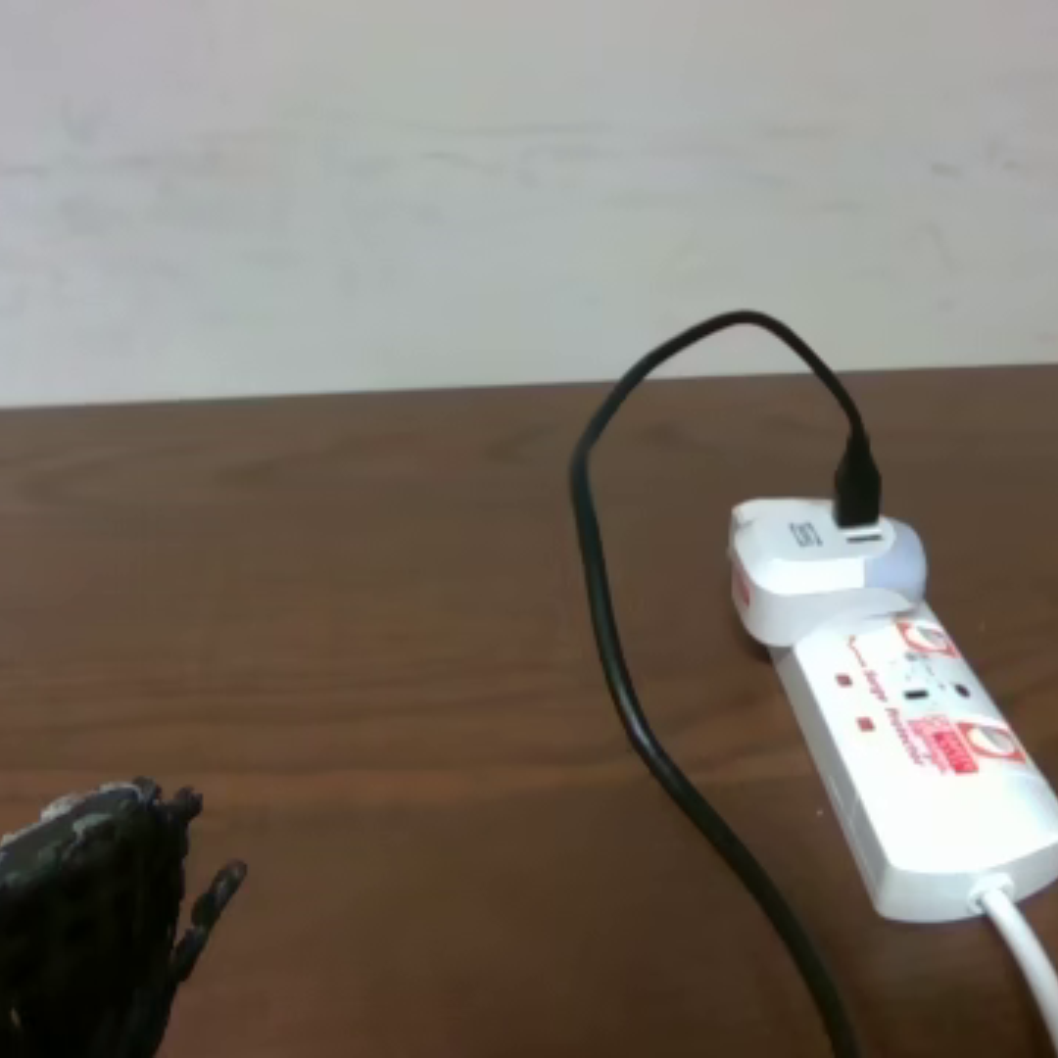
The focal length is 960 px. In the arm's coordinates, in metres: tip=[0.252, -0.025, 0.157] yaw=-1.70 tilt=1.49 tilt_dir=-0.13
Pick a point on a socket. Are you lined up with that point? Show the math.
Socket: at (921, 747)
Where the gripper would land, going straight down: below the image
Error right in the image: about 0.085 m
Error up in the image: about 0.160 m
Image right, in the arm's axes = (cos(yaw), sin(yaw)) = (cos(-1.70), sin(-1.70)) = (-0.129, -0.992)
Image up, in the arm's axes = (-sin(yaw), cos(yaw)) = (0.992, -0.129)
Move = error right * image right + error up * image up = 0.085 * (-0.129, -0.992) + 0.160 * (0.992, -0.129) = (0.148, -0.105) m
Target = tip + move = (0.252, -0.025) + (0.148, -0.105) = (0.400, -0.130) m
Length of the move = sqrt(0.148^2 + (-0.105)^2) = 0.181 m
Lined up (within 0.02 m)? 0.181 >= 0.02, so no
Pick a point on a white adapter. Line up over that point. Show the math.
White adapter: at (821, 559)
Where the gripper would land, going straight down: below the image
Error right in the image: about 0.065 m
Error up in the image: about 0.243 m
Image right, in the arm's axes = (cos(yaw), sin(yaw)) = (cos(-1.70), sin(-1.70)) = (-0.129, -0.992)
Image up, in the arm's axes = (-sin(yaw), cos(yaw)) = (0.992, -0.129)
Move = error right * image right + error up * image up = 0.065 * (-0.129, -0.992) + 0.243 * (0.992, -0.129) = (0.233, -0.096) m
Target = tip + move = (0.252, -0.025) + (0.233, -0.096) = (0.485, -0.121) m
Length of the move = sqrt(0.233^2 + (-0.096)^2) = 0.252 m
Lined up before the move (within 0.02 m)? 0.252 >= 0.02, so no
